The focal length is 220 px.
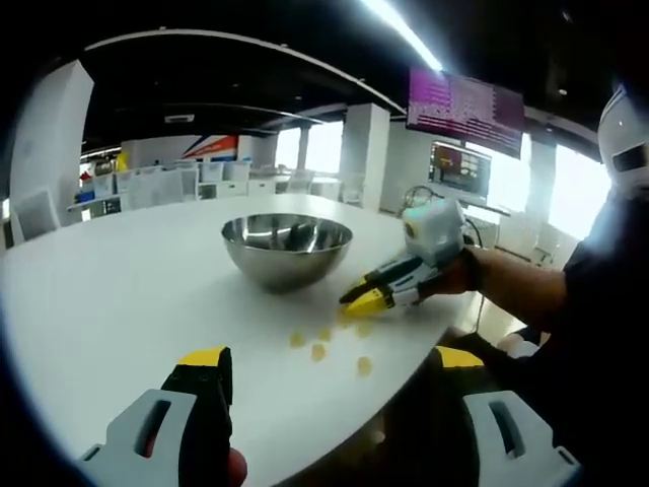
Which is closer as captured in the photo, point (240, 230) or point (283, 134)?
point (240, 230)

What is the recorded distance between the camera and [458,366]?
7.8 centimetres

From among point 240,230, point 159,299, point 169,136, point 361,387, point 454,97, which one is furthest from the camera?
point 169,136

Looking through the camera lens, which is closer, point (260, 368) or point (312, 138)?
point (260, 368)

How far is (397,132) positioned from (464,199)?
4817mm

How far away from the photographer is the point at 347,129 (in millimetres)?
4526

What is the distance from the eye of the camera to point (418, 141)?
4421 mm

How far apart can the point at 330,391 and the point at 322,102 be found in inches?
217.41

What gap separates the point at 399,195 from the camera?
5007 millimetres

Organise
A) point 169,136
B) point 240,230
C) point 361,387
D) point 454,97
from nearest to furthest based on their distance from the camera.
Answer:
point 361,387 < point 240,230 < point 454,97 < point 169,136

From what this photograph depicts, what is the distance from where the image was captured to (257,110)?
4.66 meters

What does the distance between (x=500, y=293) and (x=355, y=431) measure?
0.862 ft

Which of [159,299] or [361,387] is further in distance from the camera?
[159,299]

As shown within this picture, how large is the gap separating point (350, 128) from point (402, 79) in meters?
1.90

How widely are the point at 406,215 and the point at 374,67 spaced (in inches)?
146.74

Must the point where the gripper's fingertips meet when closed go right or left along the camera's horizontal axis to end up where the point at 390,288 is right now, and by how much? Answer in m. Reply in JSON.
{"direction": "right", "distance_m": 0.077}

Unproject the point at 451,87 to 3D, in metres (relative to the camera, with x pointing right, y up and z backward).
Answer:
(0.563, 0.742, -0.670)

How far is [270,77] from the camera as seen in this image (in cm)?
302.8

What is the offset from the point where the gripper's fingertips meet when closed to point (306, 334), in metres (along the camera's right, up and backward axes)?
(-0.025, -0.049, -0.107)

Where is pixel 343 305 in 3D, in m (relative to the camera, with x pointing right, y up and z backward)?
(0.018, -0.081, -0.293)

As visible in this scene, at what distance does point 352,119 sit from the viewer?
4379mm

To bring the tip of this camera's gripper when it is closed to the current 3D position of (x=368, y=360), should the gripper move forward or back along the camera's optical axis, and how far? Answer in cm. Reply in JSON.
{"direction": "forward", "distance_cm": 7.6}

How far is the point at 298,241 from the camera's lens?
375 millimetres

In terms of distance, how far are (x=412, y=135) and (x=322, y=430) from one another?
5.59 m

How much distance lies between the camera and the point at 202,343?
0.610 feet

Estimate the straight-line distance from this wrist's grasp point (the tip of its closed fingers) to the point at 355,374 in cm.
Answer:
9.7

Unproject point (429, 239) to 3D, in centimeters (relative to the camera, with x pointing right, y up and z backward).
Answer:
(11.8, 0.9, -23.8)
